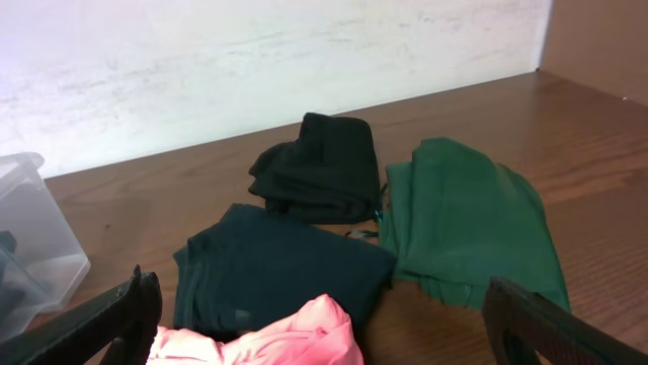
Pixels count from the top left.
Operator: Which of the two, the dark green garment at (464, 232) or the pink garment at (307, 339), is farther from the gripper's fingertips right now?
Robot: dark green garment
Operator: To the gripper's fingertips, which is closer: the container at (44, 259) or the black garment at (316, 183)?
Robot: black garment
